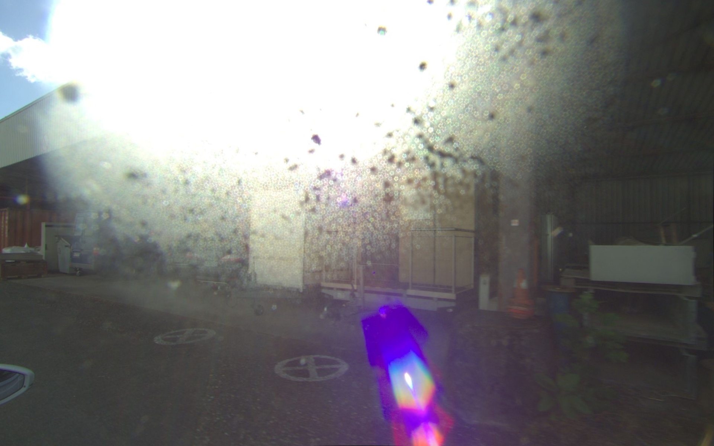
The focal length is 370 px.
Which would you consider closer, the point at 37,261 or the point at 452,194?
the point at 452,194

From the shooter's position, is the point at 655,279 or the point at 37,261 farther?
the point at 37,261

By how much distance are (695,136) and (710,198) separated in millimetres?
4328

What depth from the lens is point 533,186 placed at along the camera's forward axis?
3.92 m

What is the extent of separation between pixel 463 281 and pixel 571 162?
30.0 feet

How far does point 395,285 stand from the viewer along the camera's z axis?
619 cm

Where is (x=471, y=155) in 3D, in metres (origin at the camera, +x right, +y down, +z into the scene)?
(1.92, -1.21, 6.16)

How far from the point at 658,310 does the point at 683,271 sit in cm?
163

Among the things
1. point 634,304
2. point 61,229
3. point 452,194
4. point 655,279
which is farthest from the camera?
point 61,229

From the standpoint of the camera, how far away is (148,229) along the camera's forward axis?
12872 mm

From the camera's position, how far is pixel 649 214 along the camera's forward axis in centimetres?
1453

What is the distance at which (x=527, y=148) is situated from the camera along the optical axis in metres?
3.82

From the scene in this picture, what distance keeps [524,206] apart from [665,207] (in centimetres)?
1466

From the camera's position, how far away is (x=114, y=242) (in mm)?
11940

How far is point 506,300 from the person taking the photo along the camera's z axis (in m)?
8.21

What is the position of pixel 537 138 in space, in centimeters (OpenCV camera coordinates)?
(199, -97, 404)

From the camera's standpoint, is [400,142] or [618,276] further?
[400,142]

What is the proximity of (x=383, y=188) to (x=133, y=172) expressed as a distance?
19.4 metres

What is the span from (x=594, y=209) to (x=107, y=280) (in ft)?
61.6

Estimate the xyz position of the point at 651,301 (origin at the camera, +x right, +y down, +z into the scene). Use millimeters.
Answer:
(4128, 973, 5129)

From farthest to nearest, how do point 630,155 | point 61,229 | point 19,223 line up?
point 19,223, point 61,229, point 630,155

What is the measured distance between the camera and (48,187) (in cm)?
2800

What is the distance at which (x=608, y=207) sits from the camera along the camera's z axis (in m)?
15.3
